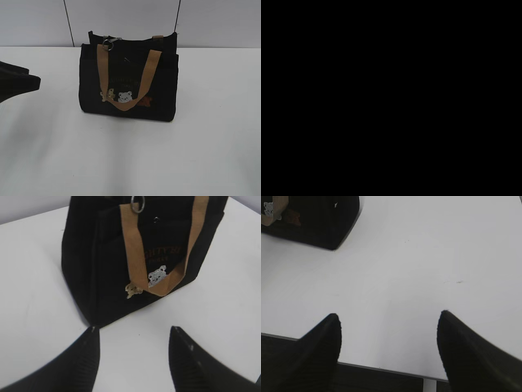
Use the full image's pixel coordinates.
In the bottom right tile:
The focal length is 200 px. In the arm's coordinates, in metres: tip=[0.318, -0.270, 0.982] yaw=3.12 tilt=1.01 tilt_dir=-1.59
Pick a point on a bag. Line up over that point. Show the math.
Bag: pixel (322, 225)
Going straight down, the gripper lands at: (387, 382)
Error right in the picture ≈ -0.129 m
Error up in the picture ≈ 0.278 m
Picture right, in the arm's axes = (cos(yaw), sin(yaw)) = (cos(3.12), sin(3.12)) = (-1.000, 0.022)
Picture up, in the arm's axes = (-sin(yaw), cos(yaw)) = (-0.022, -1.000)
Move = error right × picture right + error up × picture up = -0.129 × (-1.000, 0.022) + 0.278 × (-0.022, -1.000) = (0.123, -0.281) m
New position = tip + move = (0.318, -0.270) + (0.123, -0.281) = (0.441, -0.551) m
Distance to move = √(0.123² + (-0.281)²) = 0.307 m
Already lined up (within 0.02 m)? 0.307 ≥ 0.02, so no
